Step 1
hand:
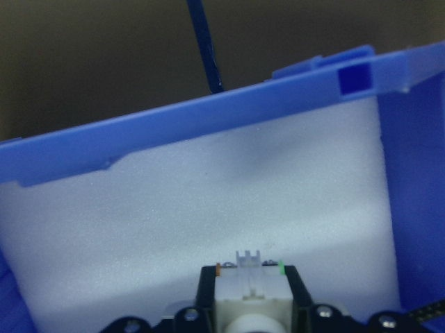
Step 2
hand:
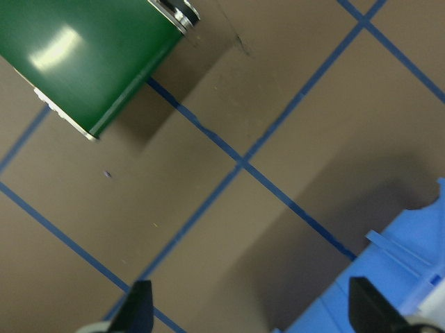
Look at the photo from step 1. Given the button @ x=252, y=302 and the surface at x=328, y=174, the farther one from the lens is the surface at x=328, y=174.
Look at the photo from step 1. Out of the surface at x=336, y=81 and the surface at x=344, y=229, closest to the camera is the surface at x=336, y=81.
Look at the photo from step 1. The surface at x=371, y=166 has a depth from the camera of 24.4cm.
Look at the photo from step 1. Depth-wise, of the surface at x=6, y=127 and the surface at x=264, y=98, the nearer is the surface at x=264, y=98.
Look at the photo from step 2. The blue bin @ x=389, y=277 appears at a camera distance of 35.9cm.
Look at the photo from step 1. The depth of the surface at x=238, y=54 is 22.9cm.
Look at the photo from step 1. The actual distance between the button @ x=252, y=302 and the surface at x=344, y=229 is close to 15.5cm.
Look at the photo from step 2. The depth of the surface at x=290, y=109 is 42.5cm.
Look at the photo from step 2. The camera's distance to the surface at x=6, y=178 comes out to 43.3cm.
